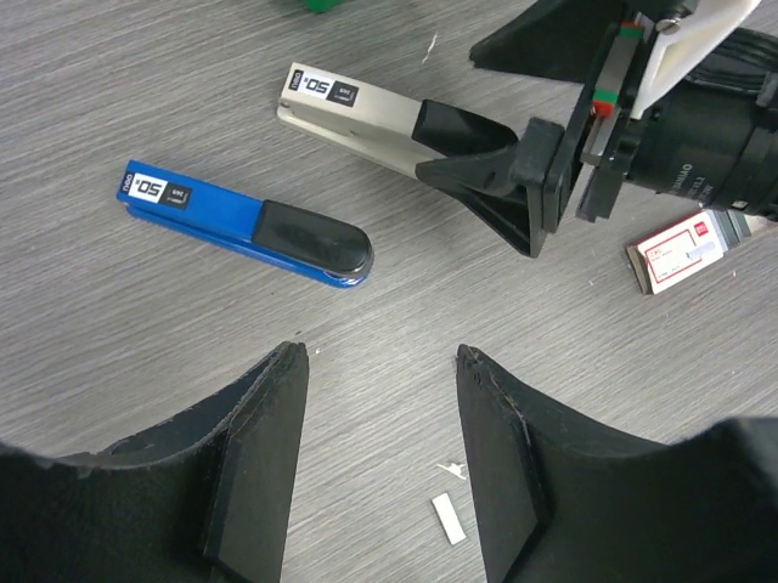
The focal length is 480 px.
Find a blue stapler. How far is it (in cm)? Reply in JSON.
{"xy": [243, 225], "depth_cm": 25.6}
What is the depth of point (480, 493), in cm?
11.3
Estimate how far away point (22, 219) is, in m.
0.28
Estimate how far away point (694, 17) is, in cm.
14.2
